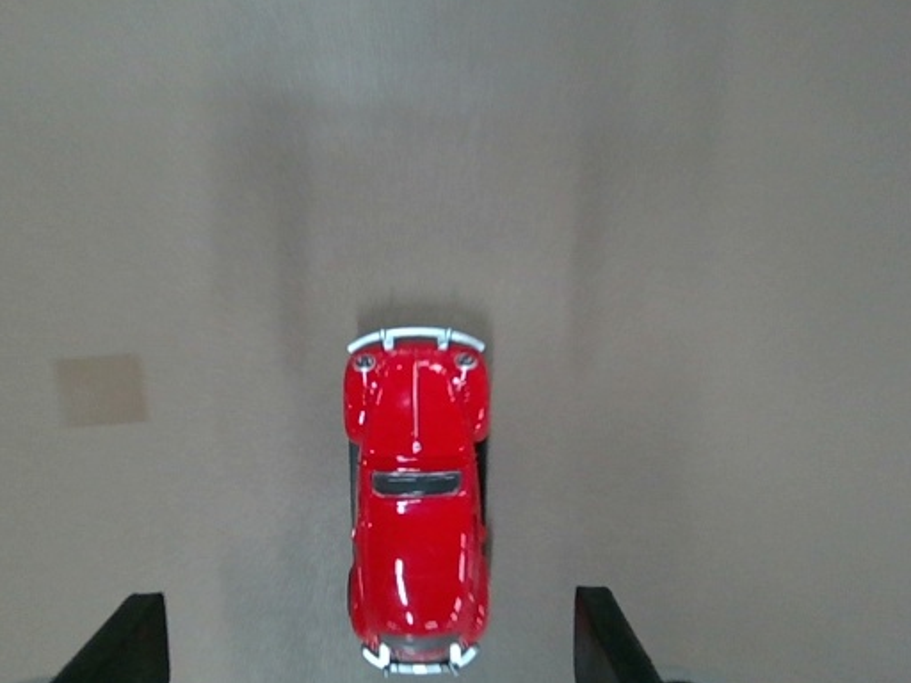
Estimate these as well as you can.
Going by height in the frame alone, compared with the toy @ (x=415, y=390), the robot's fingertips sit lower.
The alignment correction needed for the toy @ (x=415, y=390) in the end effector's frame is 0.4 in to the right and 1.8 in up.
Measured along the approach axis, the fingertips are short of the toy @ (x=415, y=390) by 1.5 in.
